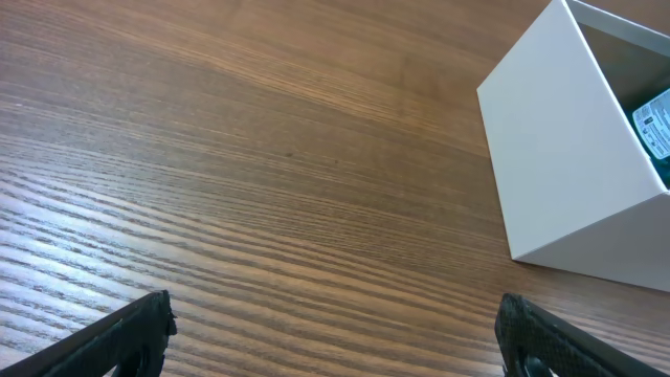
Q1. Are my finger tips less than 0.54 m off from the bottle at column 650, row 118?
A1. Yep

